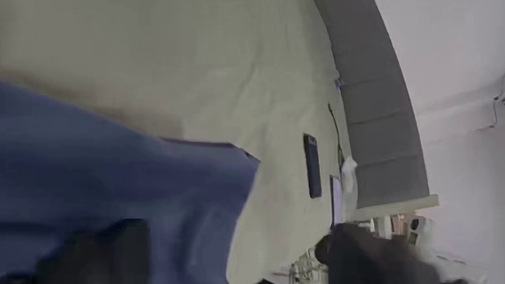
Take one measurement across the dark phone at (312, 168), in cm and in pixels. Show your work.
Real span ≈ 15.0 cm
Opposite edges: (309, 134), (316, 197)
Span in the image = √((316 - 309)² + (197 - 134)²) = 63 px
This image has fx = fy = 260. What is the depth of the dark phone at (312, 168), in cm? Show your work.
Depth = focal length · real span / span in the image = 260 · 15.0 / 63 = 61.9 cm
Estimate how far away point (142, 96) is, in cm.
22.1
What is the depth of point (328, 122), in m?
0.792
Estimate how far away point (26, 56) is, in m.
0.133
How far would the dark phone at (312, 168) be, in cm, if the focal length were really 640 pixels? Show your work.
Depth = focal length · real span / span in the image = 640 · 15.0 / 63 = 152.4 cm
